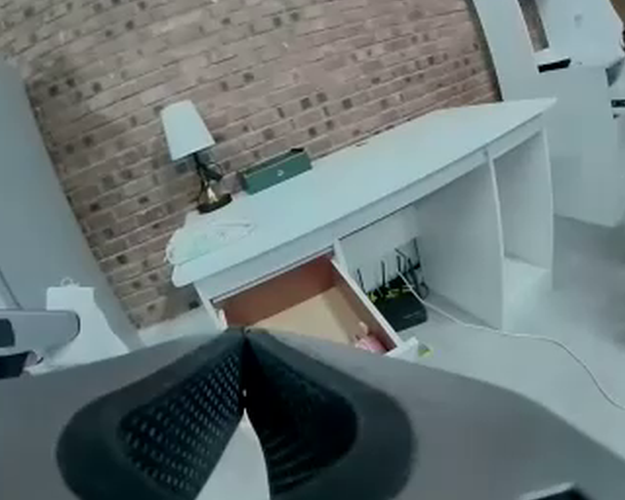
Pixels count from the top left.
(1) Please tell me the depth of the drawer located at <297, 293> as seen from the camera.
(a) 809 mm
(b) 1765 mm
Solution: (a)
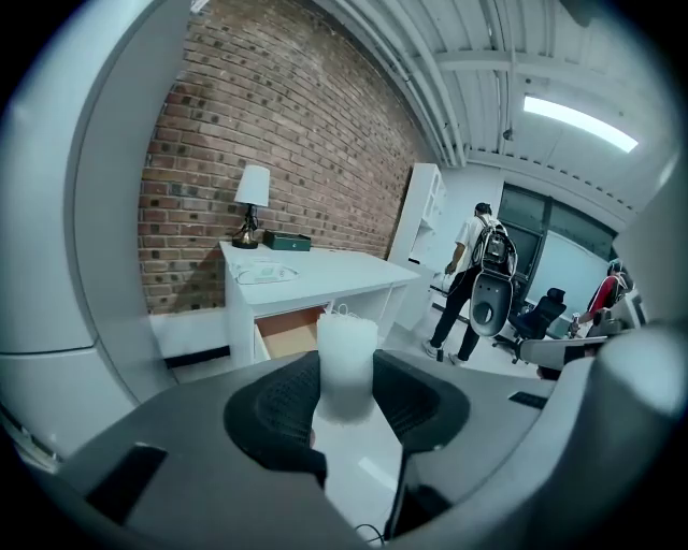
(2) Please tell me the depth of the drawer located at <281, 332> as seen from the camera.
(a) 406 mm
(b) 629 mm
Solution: (b)
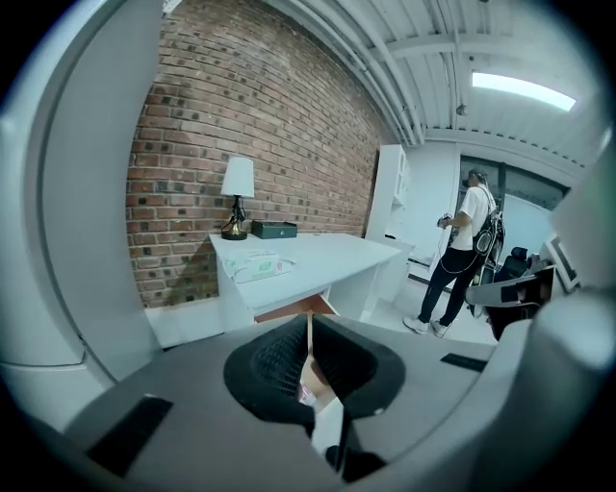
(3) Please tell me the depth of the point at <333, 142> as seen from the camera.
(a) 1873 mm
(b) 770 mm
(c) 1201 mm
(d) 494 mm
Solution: (c)
